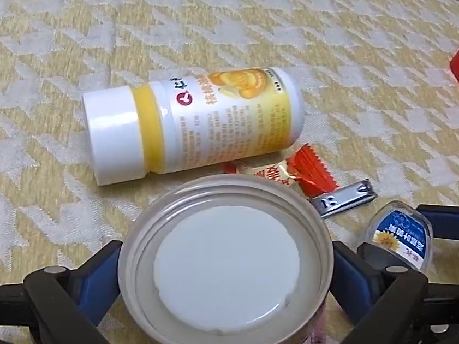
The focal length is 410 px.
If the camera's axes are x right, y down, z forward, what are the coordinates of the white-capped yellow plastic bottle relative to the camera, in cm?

(-1.5, -1.3, 18.2)

